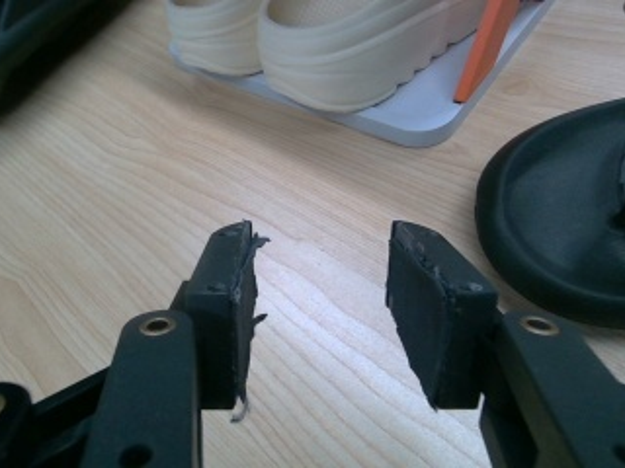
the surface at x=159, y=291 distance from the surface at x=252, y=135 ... 11.7 centimetres
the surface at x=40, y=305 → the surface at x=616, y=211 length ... 28.5 centimetres
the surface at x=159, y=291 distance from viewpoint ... 21.9 centimetres
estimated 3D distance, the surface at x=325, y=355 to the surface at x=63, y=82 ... 34.1 centimetres
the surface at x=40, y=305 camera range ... 22.8 centimetres
